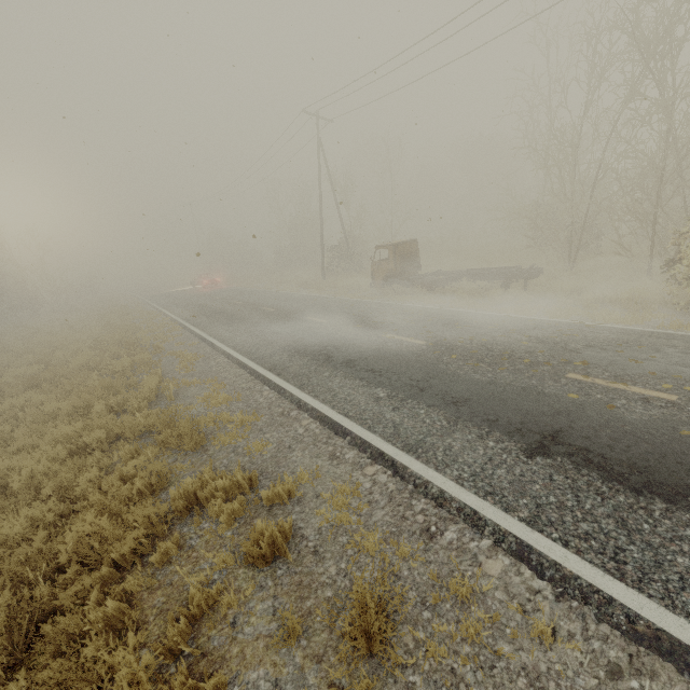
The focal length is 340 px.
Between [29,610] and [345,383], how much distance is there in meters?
5.57

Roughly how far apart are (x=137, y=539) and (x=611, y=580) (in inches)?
207

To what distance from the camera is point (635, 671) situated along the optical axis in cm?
251

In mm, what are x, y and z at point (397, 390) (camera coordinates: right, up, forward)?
(1042, -913, 6875)

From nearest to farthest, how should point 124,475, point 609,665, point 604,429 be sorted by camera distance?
point 609,665 → point 604,429 → point 124,475

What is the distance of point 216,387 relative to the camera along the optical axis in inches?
360

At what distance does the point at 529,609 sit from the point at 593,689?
58 centimetres

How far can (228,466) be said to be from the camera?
18.7 ft

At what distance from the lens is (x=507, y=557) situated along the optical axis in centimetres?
345

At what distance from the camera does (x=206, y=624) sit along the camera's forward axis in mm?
3211

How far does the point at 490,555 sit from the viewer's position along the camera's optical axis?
3514mm

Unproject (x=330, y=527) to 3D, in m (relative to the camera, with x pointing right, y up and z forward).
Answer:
(-0.18, -2.22, 4.19)

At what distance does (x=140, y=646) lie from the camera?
3260mm

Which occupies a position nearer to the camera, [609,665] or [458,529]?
[609,665]

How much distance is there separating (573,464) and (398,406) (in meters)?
2.76

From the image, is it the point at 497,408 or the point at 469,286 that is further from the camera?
the point at 469,286

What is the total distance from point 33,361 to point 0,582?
15001mm

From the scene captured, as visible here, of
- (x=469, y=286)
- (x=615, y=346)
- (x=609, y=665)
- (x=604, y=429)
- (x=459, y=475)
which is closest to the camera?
(x=609, y=665)

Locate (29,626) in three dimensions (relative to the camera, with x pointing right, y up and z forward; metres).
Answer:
(-3.17, -2.83, 3.47)

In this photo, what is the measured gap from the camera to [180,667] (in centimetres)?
270

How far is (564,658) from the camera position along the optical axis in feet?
8.71

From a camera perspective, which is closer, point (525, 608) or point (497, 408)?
point (525, 608)
